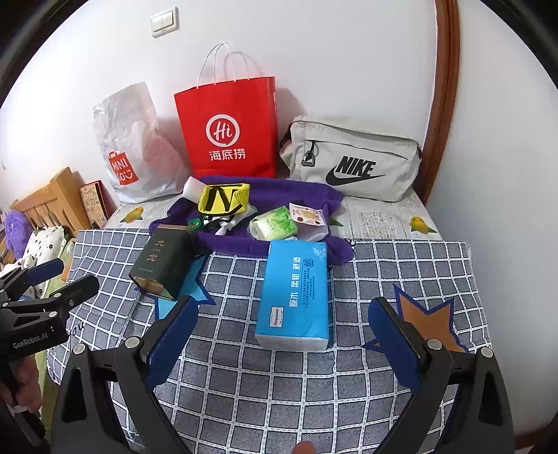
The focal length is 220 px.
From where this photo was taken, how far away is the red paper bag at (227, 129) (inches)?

17.7 inches

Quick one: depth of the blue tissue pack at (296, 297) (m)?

0.262 meters

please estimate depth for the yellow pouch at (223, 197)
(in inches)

16.5 inches

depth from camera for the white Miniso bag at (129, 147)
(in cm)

38.4 centimeters

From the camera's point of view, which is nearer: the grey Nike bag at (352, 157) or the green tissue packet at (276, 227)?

The green tissue packet

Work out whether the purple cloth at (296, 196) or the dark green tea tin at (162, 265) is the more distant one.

The purple cloth

